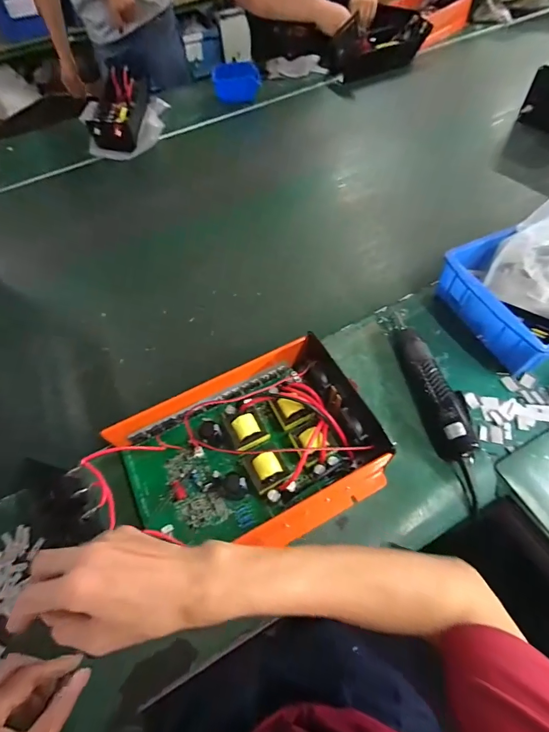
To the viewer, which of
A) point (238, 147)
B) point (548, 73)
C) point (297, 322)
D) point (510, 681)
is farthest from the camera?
point (297, 322)

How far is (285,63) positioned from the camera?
3.692 ft

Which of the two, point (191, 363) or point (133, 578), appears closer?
point (133, 578)

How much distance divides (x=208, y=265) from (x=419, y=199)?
69.8 centimetres

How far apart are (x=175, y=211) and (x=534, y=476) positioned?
1.035m

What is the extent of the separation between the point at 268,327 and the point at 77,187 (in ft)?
2.259

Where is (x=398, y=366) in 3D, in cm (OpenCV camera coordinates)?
(18.5, 0.0, 53.9)

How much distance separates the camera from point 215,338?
122.1 centimetres

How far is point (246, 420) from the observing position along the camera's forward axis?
0.461 metres

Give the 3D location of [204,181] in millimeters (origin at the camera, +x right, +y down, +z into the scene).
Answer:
(-206, -543, 1060)

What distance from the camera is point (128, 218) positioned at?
0.969m

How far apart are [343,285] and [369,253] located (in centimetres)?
13.9

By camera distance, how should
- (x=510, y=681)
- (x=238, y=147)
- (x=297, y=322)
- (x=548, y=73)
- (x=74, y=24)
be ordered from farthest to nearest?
(x=74, y=24) → (x=297, y=322) → (x=238, y=147) → (x=548, y=73) → (x=510, y=681)

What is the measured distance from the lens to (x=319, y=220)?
1.225 meters

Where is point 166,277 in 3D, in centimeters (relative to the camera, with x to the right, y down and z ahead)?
(-32.7, -26.7, 109.2)

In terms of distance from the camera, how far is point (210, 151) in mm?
1031

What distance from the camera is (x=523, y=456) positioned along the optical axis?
45.7 cm

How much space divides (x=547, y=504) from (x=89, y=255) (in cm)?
103.5

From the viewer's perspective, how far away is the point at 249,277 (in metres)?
1.240

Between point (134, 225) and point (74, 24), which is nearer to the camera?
point (134, 225)

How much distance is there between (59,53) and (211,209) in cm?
100.0

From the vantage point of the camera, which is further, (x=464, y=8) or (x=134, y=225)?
(x=464, y=8)

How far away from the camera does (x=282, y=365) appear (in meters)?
0.514
